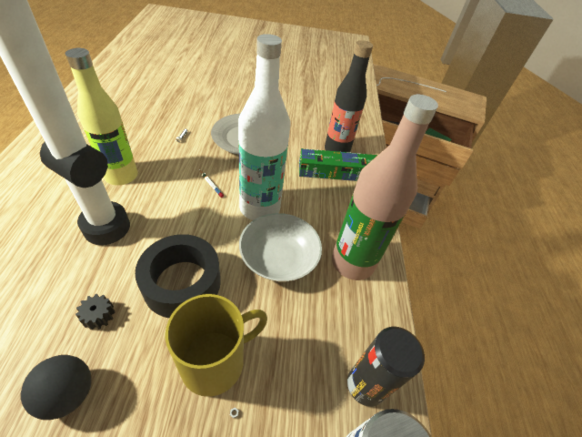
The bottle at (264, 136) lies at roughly 48.2 centimetres from the camera.
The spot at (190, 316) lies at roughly 41.9 centimetres from the camera.
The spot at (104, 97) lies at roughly 53.5 centimetres from the camera.
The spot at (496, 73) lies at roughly 149.7 centimetres from the camera.
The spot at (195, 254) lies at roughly 53.1 centimetres from the camera.
